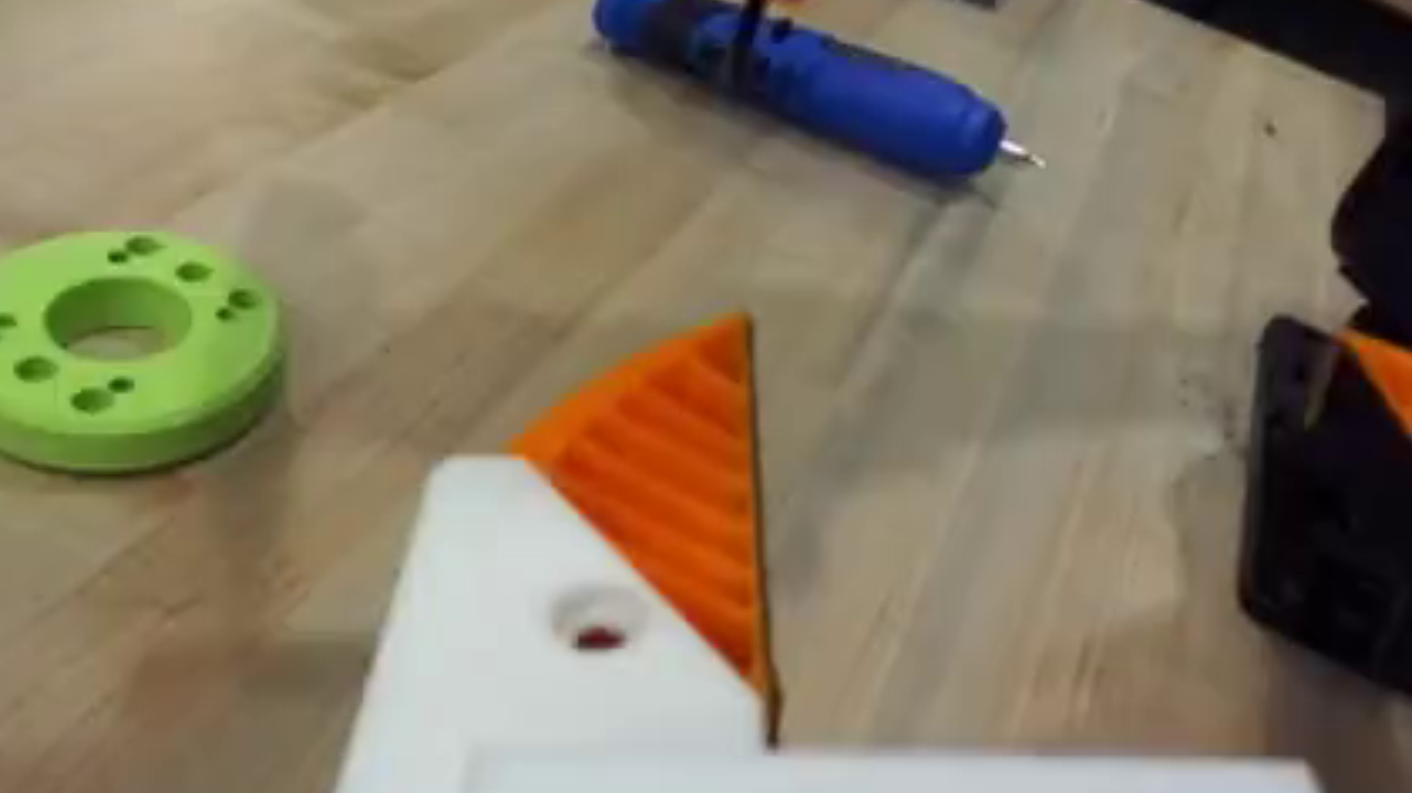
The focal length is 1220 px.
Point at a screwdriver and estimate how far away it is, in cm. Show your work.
Position in the image: (821, 82)
Edge pixels: (802, 124), (837, 40)
Span in pixels = √((837 - 802)² + (124 - 40)²) = 91 px
True span ≈ 4.2 cm
Distance from the camera = focal length · true span / span in pixels = 1220 · 4.2 / 91 = 56.3 cm
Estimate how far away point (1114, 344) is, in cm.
52.0
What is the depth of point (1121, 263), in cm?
57.6
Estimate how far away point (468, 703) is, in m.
0.119
